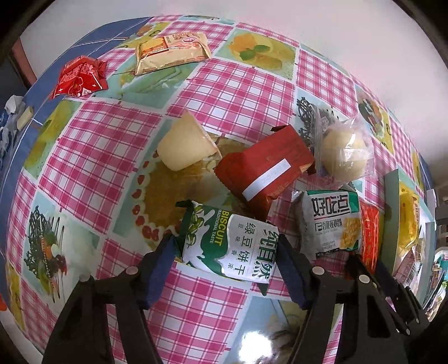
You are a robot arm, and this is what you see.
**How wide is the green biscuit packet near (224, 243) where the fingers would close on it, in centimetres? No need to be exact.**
4 centimetres

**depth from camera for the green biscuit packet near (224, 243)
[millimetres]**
Roughly 103 millimetres.

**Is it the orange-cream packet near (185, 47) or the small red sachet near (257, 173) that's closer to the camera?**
Should be the small red sachet.

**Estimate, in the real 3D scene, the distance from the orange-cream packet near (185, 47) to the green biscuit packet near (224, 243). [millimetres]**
Estimated: 208 millimetres.

